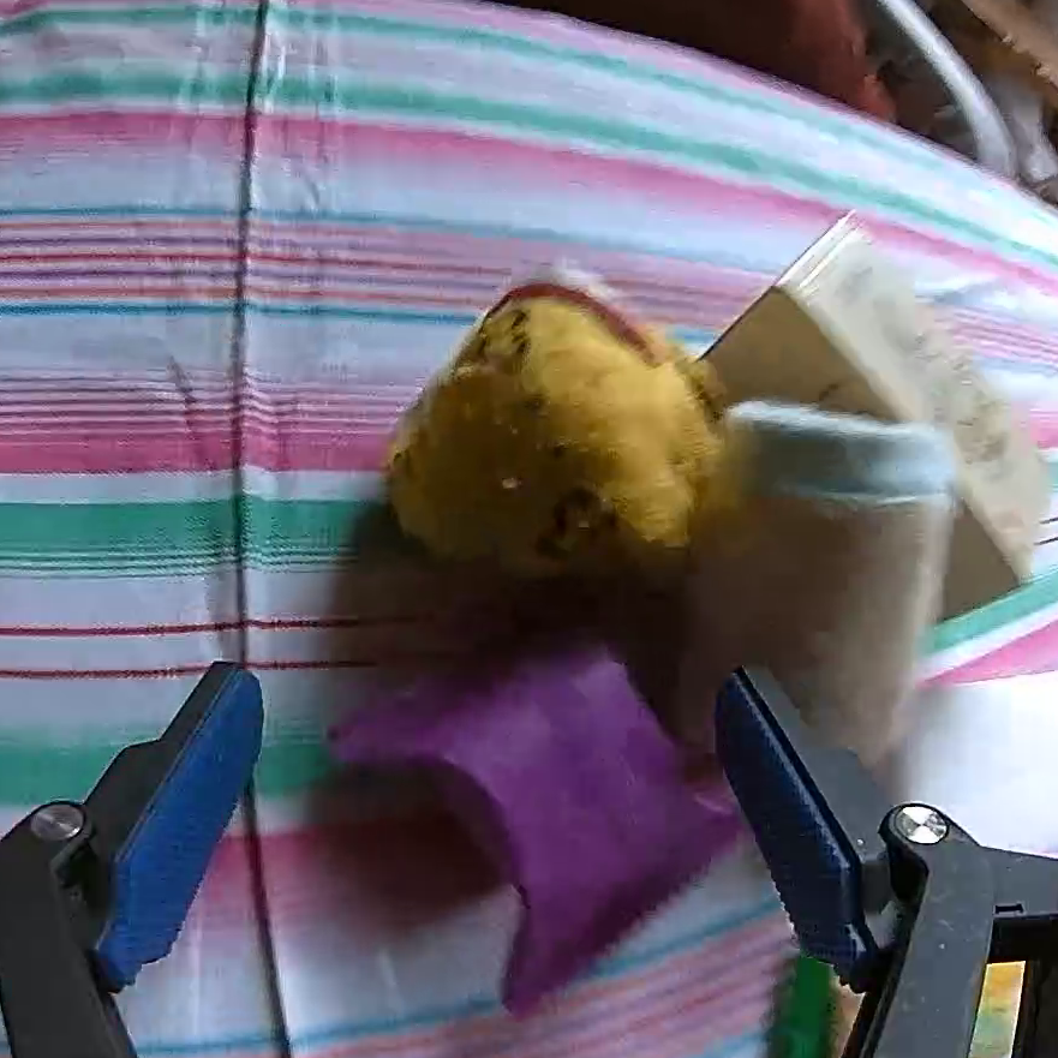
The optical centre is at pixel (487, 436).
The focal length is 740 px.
In meters, what is the displacement from the camera's optical center to the plush toy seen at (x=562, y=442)? Use the axes x right, y down, z forward.
(0.012, -0.005, 0.115)
